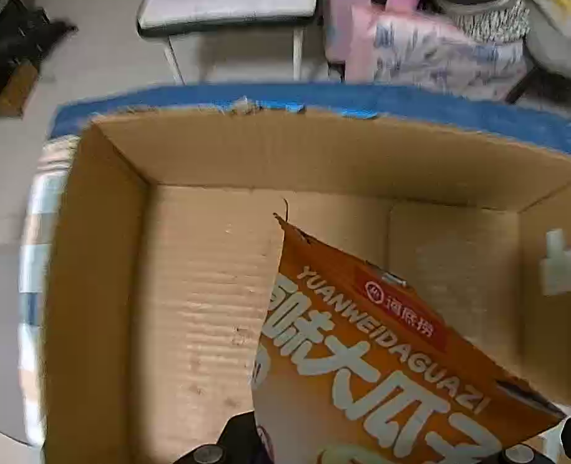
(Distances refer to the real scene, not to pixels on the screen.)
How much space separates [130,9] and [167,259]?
1.605m

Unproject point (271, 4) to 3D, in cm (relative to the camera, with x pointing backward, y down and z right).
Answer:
(-77.1, -52.3, -5.7)

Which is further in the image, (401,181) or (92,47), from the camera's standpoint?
(92,47)

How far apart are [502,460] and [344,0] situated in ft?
3.276

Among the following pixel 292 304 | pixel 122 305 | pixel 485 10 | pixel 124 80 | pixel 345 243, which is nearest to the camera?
pixel 292 304

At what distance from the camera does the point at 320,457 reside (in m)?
0.070

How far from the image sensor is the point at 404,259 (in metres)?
0.297

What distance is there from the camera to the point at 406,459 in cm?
6.5

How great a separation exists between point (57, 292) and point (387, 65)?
944 mm

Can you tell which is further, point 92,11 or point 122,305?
point 92,11

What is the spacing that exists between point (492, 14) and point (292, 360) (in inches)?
39.13

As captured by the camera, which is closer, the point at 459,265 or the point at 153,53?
the point at 459,265

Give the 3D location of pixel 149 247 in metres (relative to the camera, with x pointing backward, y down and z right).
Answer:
(-0.304, 0.010, -0.113)

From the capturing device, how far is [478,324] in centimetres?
28.0

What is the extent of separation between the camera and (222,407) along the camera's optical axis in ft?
0.894

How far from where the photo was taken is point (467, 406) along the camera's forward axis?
0.064 meters

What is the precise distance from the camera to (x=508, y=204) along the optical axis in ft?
0.948

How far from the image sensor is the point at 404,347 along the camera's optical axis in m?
0.074

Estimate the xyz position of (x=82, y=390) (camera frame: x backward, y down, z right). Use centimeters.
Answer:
(-20.9, 9.4, -13.7)

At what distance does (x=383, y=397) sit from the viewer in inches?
2.74

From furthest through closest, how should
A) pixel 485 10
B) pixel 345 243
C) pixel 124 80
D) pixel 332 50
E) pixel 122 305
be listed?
pixel 124 80, pixel 332 50, pixel 485 10, pixel 345 243, pixel 122 305

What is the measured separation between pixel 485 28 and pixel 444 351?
995 mm

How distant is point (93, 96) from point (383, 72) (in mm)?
1038
